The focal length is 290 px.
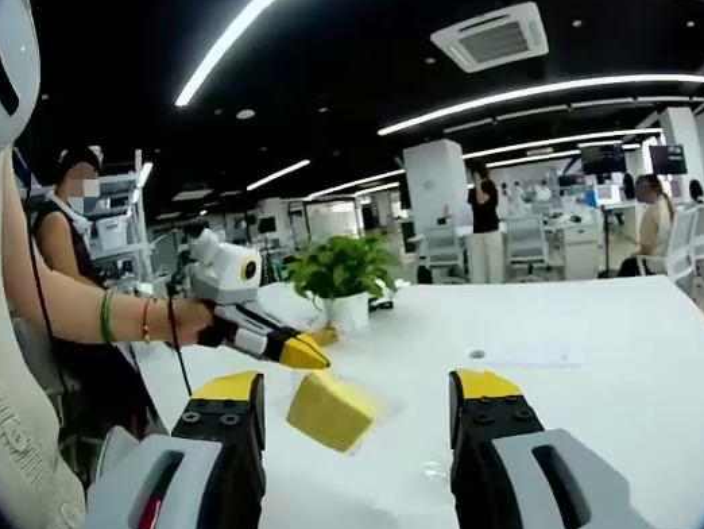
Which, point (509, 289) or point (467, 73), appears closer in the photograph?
point (509, 289)

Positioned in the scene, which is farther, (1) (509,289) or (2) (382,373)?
(1) (509,289)

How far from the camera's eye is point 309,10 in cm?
155.3

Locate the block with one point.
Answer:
[332, 409]

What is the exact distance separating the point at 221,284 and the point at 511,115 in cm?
586.4

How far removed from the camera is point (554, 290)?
85.8 cm

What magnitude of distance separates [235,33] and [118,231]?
1.80 m

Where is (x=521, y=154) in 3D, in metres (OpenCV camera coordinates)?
(3.752, -2.397, 5.154)

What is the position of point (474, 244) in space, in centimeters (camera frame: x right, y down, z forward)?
(145.1, -22.3, 316.6)

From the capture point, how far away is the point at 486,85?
3.01 m

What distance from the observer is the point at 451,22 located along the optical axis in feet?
5.67

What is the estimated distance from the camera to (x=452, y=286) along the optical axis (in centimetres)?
124.0

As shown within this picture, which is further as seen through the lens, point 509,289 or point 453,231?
point 453,231

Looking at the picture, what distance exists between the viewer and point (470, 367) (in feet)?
1.88

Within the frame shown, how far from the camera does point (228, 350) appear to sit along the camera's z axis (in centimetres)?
91.6

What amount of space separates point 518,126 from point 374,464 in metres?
6.58

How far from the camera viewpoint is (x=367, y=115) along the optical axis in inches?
151.01

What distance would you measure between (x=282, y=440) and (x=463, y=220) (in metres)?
5.19
